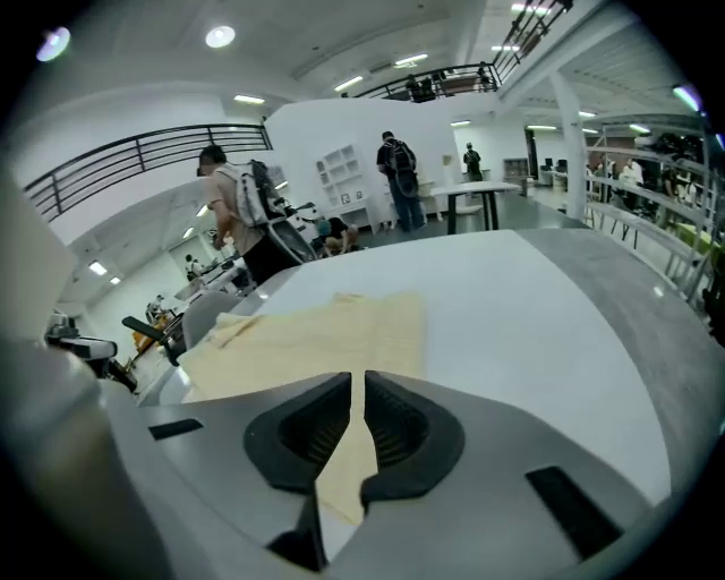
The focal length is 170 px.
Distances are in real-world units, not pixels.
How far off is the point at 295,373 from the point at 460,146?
253.68 inches

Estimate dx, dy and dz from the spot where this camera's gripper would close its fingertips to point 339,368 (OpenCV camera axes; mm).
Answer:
(-19, 54, 105)

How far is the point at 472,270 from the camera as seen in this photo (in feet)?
0.981

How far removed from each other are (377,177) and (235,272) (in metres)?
3.160

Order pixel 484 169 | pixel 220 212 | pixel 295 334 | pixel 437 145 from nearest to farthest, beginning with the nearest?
pixel 295 334 < pixel 220 212 < pixel 437 145 < pixel 484 169

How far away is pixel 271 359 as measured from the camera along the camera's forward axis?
0.851 ft

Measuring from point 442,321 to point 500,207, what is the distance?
14.059 feet

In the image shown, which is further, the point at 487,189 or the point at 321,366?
the point at 487,189

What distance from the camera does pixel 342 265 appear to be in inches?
20.54

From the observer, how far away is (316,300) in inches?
15.41

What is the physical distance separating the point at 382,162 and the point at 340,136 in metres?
1.456

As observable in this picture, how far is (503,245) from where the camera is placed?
0.331 m

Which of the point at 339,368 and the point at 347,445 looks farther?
the point at 339,368

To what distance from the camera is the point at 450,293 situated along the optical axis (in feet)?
0.865

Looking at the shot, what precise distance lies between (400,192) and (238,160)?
3.554 metres

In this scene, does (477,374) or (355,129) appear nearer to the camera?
(477,374)

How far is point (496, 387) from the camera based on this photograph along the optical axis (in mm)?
128

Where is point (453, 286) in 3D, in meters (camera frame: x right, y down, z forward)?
(0.167, -0.002, 0.279)

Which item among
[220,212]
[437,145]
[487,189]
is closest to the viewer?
[220,212]

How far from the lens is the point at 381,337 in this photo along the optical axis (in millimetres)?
234

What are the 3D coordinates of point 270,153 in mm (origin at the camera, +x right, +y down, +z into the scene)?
(-2323, -3499, 3500)

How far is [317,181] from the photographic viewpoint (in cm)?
363.2

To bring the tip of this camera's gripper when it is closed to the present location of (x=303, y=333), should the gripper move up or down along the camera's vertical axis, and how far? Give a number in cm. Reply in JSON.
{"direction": "down", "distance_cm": 3.0}

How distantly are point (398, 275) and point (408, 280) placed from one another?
0.033 metres

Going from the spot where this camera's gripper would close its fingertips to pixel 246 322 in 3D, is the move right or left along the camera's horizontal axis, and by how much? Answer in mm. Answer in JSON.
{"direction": "left", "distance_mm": 247}

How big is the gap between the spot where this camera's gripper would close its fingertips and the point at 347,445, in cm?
10.5

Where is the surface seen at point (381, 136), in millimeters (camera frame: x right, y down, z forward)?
(429, -2931, 2677)
